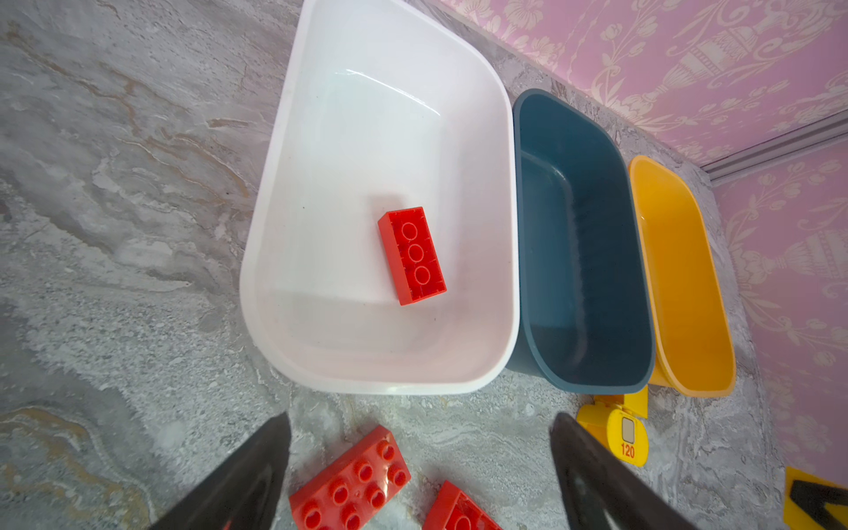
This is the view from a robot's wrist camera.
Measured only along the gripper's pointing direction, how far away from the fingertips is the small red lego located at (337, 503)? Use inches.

1.2 in in the pointing direction.

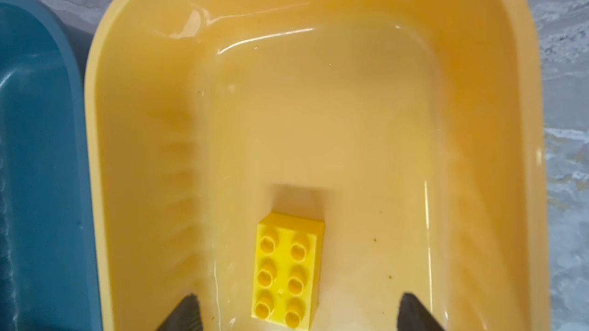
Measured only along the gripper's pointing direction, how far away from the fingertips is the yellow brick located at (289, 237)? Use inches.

2.2 in in the pointing direction.

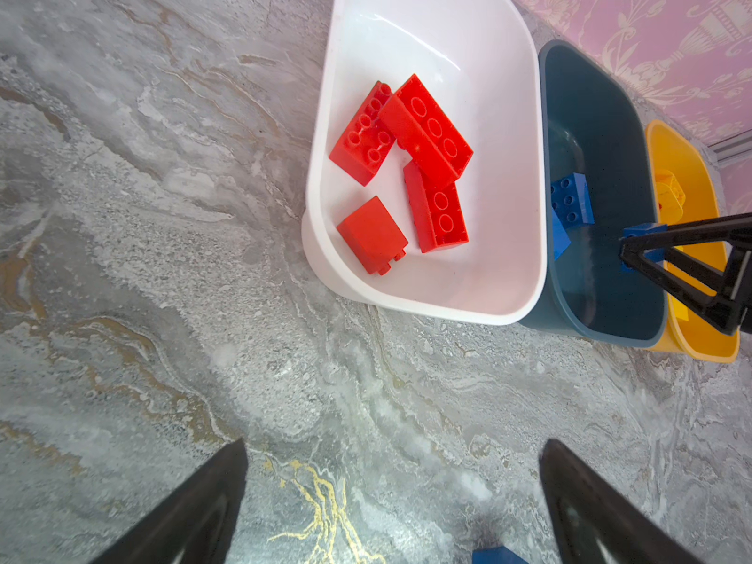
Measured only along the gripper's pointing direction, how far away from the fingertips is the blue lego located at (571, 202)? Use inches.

9.6 in in the pointing direction.

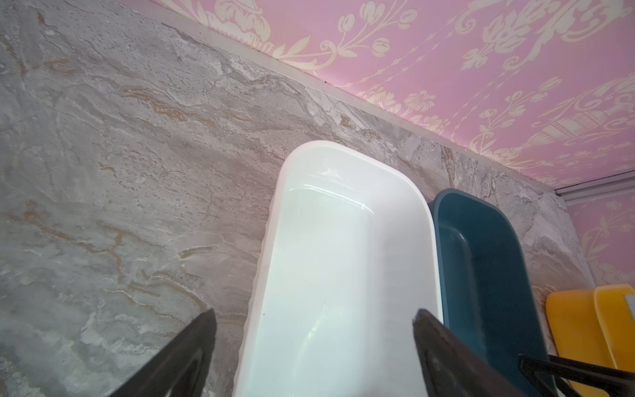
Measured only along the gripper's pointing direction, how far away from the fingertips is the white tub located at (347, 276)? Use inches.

4.4 in in the pointing direction.

